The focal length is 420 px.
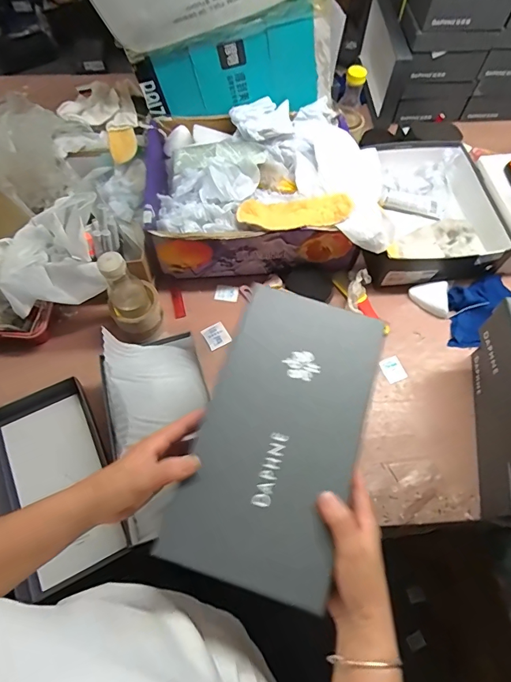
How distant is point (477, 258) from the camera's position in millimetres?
777

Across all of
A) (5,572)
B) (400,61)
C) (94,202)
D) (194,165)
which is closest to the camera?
(5,572)

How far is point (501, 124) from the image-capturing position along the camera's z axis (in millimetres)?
1112

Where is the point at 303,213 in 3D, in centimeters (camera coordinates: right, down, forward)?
(8.4, -22.6, 73.9)

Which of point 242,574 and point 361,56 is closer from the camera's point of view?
point 242,574

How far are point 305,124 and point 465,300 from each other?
464 mm

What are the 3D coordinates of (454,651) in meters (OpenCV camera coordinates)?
(0.521, 0.812, 1.091)

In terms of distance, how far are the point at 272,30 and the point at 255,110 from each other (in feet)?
0.43

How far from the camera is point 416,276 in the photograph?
807 millimetres

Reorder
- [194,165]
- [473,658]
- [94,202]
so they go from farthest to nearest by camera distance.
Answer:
[473,658] → [194,165] → [94,202]

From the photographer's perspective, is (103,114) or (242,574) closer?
(242,574)

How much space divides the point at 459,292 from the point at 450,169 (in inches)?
13.06

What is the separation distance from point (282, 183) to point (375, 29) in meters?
0.68

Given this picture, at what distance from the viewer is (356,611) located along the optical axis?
1.174 ft

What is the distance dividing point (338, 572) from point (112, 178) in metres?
0.79

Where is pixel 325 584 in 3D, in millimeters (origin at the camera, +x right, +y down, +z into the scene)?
(62, 217, 371)

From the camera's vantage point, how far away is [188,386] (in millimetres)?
649

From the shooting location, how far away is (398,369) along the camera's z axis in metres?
0.76

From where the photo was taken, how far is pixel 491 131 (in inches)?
44.50

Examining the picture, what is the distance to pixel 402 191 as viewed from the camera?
0.93 meters

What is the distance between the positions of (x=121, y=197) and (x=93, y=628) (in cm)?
71.2

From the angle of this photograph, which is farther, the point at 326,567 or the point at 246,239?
the point at 246,239

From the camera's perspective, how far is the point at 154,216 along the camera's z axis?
0.73 m
